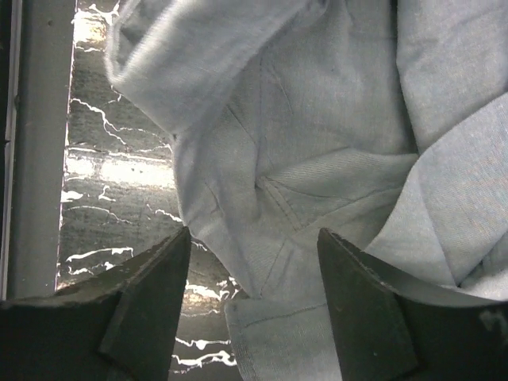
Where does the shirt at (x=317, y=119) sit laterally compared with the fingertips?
4.2 cm to the right
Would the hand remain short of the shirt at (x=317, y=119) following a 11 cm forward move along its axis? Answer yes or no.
No
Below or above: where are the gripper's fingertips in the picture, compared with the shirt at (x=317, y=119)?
Below
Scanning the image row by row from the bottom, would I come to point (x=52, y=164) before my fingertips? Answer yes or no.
No
